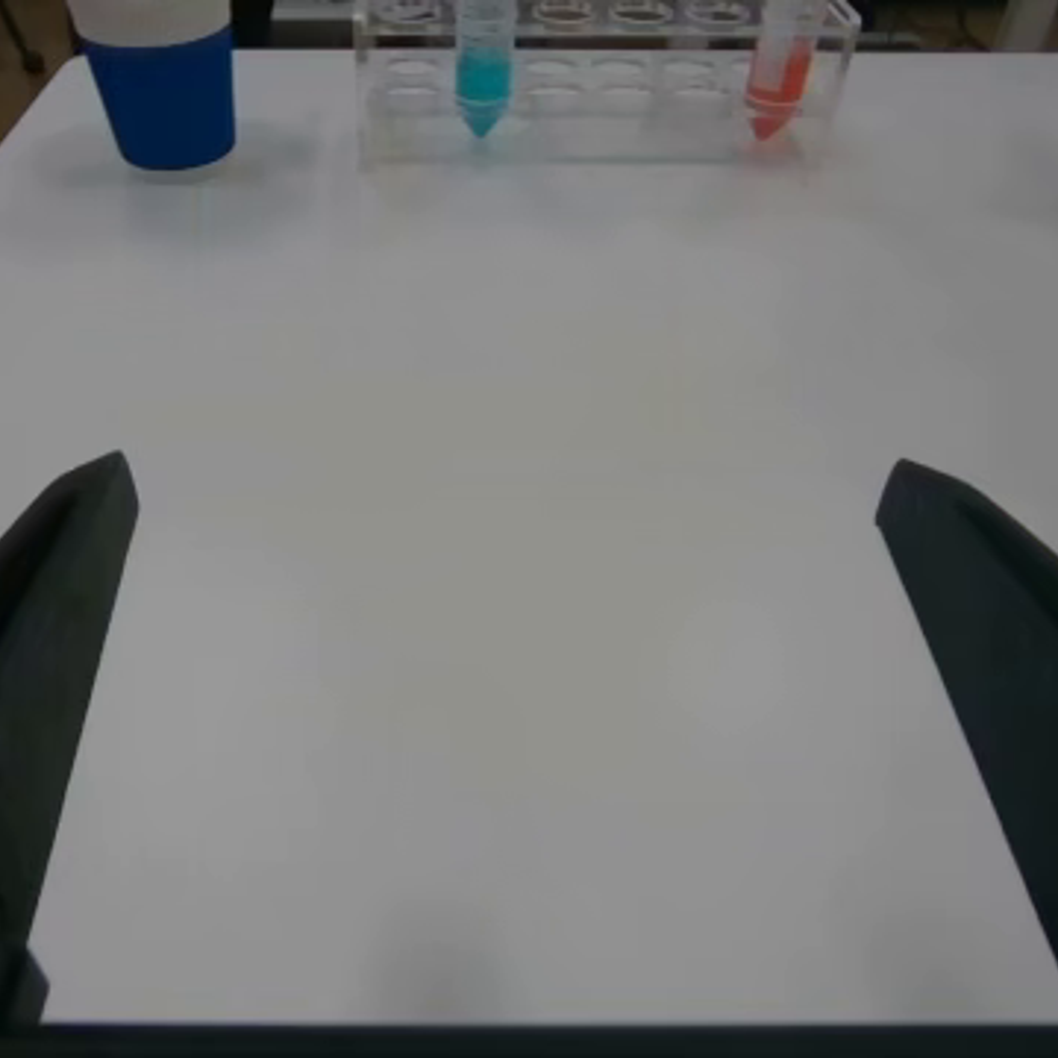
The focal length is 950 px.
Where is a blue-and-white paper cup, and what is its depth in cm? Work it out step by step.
Pixel: (160, 42)
Edge pixels: (98, 85), (230, 85)
Apparent span = 230 - 98 = 132 px
True span ~ 6.1 cm
Depth = focal length * true span / apparent span = 950 * 6.1 / 132 = 43.9 cm
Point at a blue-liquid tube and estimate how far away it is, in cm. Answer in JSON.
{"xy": [480, 104], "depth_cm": 46.4}
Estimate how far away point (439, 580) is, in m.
0.30
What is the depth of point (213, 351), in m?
0.38
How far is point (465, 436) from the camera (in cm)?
34.2
